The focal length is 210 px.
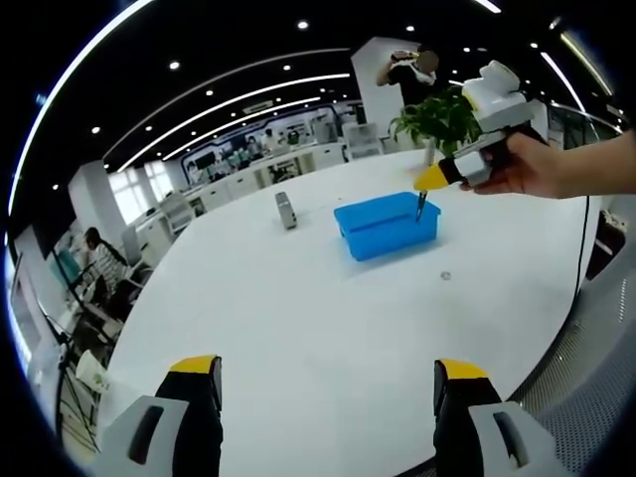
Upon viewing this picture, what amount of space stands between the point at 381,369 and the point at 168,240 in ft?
10.450

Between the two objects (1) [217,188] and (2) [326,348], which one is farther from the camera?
(1) [217,188]

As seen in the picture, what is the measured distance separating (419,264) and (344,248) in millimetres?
137

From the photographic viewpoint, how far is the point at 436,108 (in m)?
0.492

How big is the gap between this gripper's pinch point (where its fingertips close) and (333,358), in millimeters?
102

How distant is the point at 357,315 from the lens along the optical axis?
24.7 centimetres

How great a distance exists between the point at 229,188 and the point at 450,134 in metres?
2.543

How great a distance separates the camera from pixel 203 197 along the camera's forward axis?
230.0cm

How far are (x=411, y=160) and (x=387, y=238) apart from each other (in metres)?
0.772

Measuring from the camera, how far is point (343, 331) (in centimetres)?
23.2

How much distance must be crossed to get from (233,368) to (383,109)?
396.1 centimetres

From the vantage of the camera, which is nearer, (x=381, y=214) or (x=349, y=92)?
(x=381, y=214)

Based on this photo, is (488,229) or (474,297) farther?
(488,229)

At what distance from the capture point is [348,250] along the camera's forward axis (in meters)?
0.365

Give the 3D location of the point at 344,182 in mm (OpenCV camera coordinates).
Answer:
(57, -281, 735)

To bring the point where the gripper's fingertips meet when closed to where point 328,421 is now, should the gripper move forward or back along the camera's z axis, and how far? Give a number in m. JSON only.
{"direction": "forward", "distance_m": 0.033}

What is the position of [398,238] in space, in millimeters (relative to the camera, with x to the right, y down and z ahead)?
(112, -33, 321)

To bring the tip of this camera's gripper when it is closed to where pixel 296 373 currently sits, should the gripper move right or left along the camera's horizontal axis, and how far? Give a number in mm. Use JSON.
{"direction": "left", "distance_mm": 38}

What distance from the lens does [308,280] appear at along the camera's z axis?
322 mm

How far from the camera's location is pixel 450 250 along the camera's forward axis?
0.297m

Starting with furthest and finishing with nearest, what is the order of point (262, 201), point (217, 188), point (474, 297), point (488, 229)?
1. point (217, 188)
2. point (262, 201)
3. point (488, 229)
4. point (474, 297)

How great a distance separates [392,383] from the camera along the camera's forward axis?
16.7cm

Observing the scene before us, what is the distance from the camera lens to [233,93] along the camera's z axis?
3.147 metres

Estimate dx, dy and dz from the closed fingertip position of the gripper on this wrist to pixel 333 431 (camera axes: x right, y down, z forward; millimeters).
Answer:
(1, 95, 24)

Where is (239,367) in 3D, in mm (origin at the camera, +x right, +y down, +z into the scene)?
(-109, 133, 215)

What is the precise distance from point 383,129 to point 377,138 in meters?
0.737

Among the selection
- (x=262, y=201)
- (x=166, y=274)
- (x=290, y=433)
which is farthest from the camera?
(x=262, y=201)
